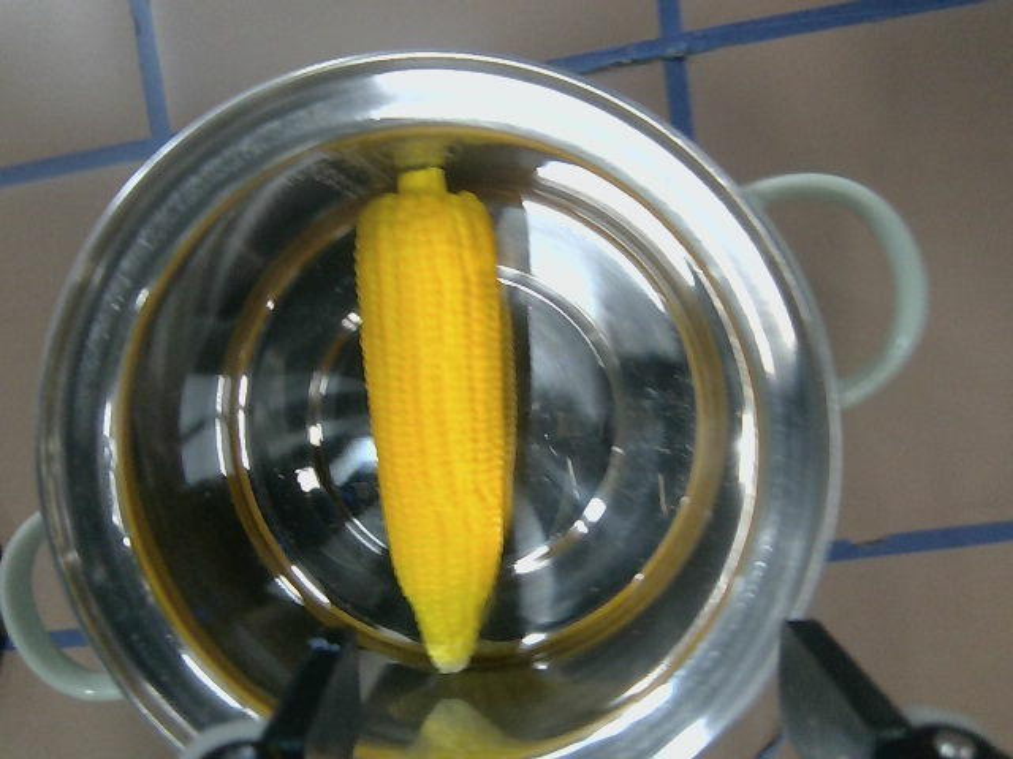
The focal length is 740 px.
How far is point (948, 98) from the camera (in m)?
0.31
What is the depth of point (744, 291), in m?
0.20
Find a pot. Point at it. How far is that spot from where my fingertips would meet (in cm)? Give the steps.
Where the fingertips would meet: pixel (564, 646), depth ≈ 16.0 cm
Pot: pixel (216, 533), depth ≈ 27.5 cm
Forward = object depth - fingertip depth = 27.5 - 16.0 = 11.5 cm
Right of the fingertips ≈ -12.2 cm
Down from the fingertips ≈ -0.1 cm
Total distance = √(forward² + right² + down²) = √(11.5² + (-12.2)² + (-0.1)²) = 16.8 cm
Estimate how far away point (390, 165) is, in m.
0.24
